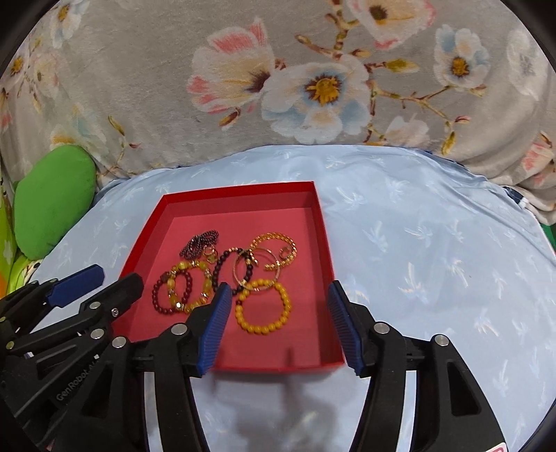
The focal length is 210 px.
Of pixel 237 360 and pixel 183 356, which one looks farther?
pixel 237 360

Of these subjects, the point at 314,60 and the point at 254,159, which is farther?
the point at 254,159

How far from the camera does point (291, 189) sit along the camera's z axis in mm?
302

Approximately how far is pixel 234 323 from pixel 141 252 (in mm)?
158

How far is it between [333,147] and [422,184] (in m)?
0.198

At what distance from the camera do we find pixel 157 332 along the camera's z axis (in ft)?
0.653

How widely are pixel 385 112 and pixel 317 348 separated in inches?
17.30

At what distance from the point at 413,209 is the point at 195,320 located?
33.8 cm

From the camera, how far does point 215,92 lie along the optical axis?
33.3cm

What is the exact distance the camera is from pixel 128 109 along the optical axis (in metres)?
0.324

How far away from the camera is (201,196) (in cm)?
31.0

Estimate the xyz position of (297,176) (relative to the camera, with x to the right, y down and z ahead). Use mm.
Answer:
(29, -95, 346)

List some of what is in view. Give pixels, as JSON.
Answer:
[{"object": "yellow bead bracelet", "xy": [264, 307]}]

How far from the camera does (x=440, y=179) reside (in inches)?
12.56

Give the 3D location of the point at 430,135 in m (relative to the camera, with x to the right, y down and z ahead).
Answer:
(0.349, -0.226, 0.368)

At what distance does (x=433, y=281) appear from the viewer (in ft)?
0.711

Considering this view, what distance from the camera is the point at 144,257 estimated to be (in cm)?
25.1

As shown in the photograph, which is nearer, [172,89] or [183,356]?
[183,356]
